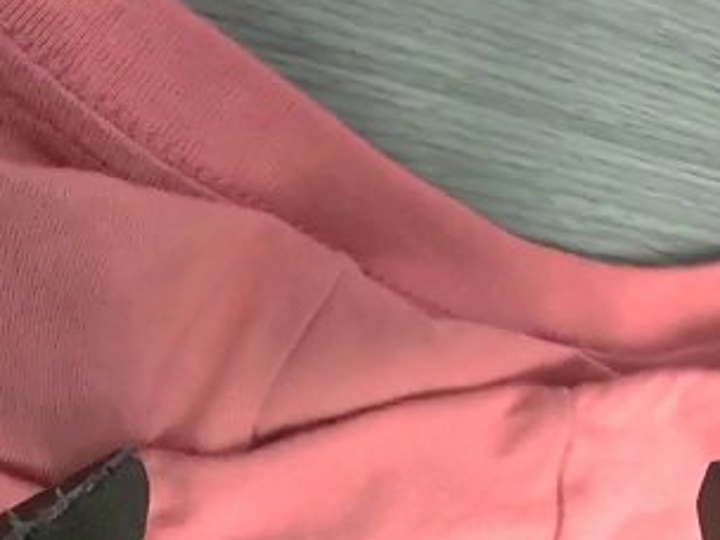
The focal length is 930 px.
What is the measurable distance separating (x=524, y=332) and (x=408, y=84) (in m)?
0.053

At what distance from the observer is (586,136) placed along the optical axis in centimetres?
17.3

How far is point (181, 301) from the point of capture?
155 mm

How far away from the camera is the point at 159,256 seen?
0.152 metres

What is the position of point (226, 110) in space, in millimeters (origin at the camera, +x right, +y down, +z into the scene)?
(-20, -24, 149)

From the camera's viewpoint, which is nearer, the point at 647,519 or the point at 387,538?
the point at 387,538

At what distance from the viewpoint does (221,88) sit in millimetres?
148

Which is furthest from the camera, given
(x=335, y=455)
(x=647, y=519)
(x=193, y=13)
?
(x=647, y=519)

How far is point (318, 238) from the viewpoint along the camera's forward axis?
6.38 inches

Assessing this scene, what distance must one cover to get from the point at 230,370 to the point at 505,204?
0.190 ft

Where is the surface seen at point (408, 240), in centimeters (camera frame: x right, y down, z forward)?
(0.9, -0.5, 16.6)

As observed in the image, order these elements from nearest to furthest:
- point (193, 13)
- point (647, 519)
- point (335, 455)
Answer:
point (193, 13), point (335, 455), point (647, 519)

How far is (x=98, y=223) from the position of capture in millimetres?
149

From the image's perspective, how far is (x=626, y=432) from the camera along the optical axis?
0.194 metres

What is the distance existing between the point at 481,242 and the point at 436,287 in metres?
0.012

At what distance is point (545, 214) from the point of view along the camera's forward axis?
175 millimetres

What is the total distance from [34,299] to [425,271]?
6.5cm

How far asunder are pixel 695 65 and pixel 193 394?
11.1 centimetres

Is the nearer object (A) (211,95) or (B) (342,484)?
(A) (211,95)

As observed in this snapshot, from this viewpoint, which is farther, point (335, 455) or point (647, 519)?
point (647, 519)

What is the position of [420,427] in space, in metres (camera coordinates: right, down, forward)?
(0.012, 0.030, 0.178)

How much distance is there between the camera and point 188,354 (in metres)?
0.159

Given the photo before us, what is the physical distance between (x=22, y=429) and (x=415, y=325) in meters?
0.069
